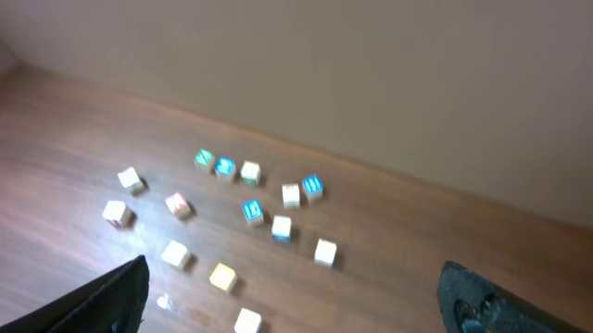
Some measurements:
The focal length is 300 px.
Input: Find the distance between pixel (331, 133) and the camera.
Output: 60.5 centimetres
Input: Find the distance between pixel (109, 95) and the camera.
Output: 75.4 centimetres
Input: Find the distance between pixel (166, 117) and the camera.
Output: 71.3 centimetres
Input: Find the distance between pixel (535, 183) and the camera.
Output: 51.6 centimetres
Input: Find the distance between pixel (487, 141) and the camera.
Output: 48.1 centimetres
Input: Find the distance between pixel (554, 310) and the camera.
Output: 47.7 centimetres
